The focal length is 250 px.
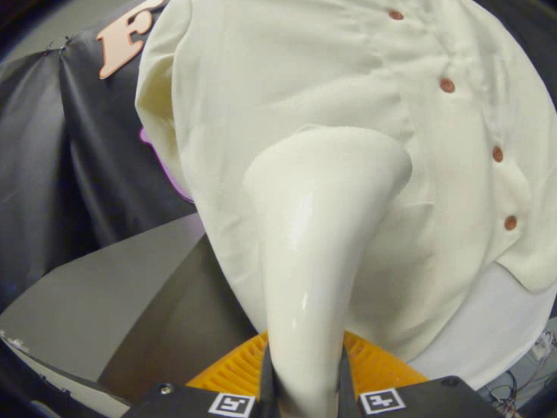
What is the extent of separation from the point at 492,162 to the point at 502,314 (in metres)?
0.170

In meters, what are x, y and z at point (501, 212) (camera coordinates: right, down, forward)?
(0.192, -0.002, 0.151)

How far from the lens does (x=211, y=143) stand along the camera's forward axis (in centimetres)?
17.6

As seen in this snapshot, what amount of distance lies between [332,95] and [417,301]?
0.640ft

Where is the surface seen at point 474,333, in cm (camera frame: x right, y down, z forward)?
(18.3, 13.3, 14.9)

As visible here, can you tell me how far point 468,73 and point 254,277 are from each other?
26.5cm

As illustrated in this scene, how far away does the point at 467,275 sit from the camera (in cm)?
15.4

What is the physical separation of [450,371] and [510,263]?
13.3cm

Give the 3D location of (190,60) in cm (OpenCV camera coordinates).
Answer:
(-8.1, -14.9, 16.9)

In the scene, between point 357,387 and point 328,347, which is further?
point 328,347

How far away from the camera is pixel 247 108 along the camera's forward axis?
0.166 m

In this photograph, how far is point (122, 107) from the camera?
0.513 m

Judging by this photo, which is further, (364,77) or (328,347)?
(364,77)

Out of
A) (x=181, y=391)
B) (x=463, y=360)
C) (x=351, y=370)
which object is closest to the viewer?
(x=181, y=391)

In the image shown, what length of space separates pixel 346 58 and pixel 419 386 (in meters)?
0.220

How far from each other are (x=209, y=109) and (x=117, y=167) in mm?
546

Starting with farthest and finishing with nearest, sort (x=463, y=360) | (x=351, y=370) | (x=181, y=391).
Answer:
(x=463, y=360)
(x=351, y=370)
(x=181, y=391)

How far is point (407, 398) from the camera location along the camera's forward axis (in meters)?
0.047

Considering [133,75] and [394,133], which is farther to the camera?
[133,75]

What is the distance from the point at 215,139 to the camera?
0.175 metres

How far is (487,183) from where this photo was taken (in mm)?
146

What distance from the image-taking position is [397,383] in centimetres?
6.5

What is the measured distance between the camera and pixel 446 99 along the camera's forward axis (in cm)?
14.2
